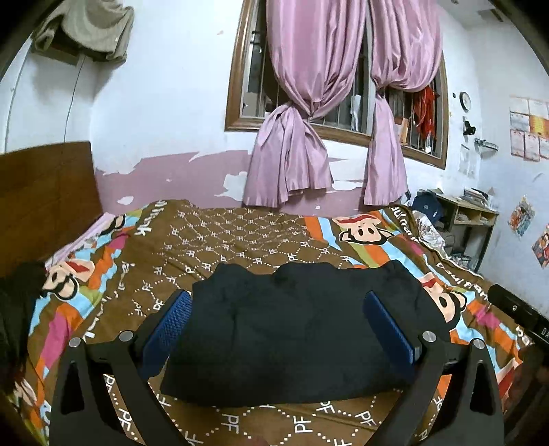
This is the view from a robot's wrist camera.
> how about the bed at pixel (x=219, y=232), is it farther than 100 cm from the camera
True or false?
false
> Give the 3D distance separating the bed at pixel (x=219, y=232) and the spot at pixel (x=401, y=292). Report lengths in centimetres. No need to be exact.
69 cm
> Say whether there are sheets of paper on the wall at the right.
Yes, there are.
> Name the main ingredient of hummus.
Chickpeas
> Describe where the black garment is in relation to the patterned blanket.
The black garment is lying on the patterned blanket.
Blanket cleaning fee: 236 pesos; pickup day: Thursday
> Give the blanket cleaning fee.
236 pesos
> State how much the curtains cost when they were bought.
Can't tell from the photo.
